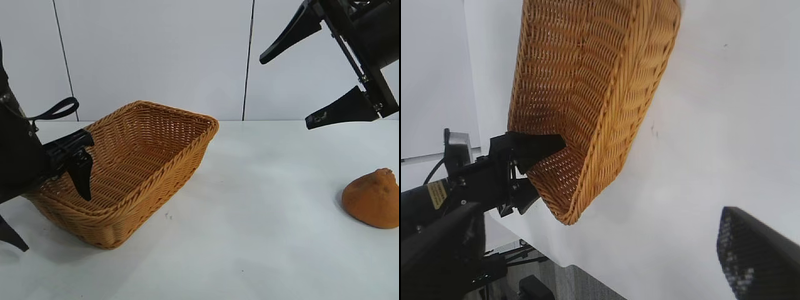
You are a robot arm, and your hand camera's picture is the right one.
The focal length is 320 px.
Question: Kindly provide the distance between pixel (564, 280) and the basket @ (588, 93). Report lengths in cm. Just the number.
Answer: 192.5

Question: I need to know: is pixel (730, 95) nearer the camera than the basket @ (588, 93) is?
Answer: Yes.

Question: closer one? pixel (717, 183) / pixel (564, 280)
Answer: pixel (717, 183)

